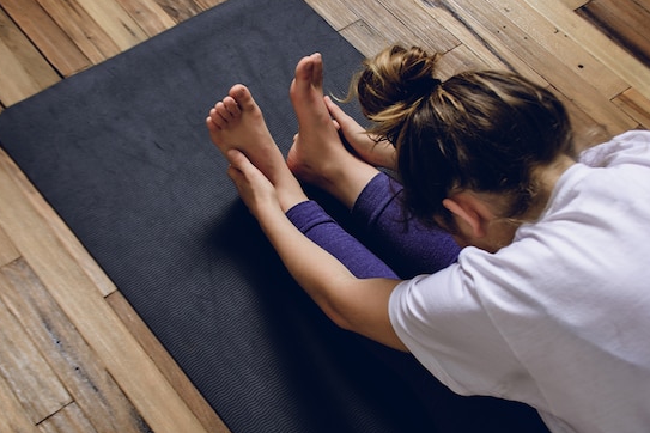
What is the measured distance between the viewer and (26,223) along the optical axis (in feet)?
3.94

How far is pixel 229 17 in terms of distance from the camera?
1507 millimetres

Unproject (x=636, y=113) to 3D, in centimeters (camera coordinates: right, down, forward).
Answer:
(76, -25, 150)

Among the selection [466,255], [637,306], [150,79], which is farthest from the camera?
[150,79]

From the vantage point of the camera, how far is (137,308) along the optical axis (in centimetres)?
113

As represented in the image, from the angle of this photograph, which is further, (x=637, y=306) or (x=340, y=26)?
(x=340, y=26)

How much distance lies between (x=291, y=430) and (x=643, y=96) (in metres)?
1.18

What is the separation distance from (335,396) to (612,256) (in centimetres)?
57

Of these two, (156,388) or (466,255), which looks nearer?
(466,255)

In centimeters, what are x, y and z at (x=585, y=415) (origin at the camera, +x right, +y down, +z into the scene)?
(28, 21, 66)

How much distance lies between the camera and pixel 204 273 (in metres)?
1.16

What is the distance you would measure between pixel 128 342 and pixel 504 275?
2.35 ft

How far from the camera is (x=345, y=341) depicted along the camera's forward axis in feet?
3.59

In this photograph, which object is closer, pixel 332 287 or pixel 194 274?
pixel 332 287

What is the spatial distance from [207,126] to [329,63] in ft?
1.23

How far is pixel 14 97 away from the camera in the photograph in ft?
4.41

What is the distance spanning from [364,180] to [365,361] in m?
0.33

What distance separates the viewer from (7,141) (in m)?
1.28

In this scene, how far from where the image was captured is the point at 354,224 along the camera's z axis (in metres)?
1.22

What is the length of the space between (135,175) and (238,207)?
220 millimetres

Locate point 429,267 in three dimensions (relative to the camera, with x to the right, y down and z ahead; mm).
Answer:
(179, 87, 1066)

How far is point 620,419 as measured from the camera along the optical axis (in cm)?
64

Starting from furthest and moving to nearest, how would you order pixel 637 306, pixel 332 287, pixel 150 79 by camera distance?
pixel 150 79
pixel 332 287
pixel 637 306
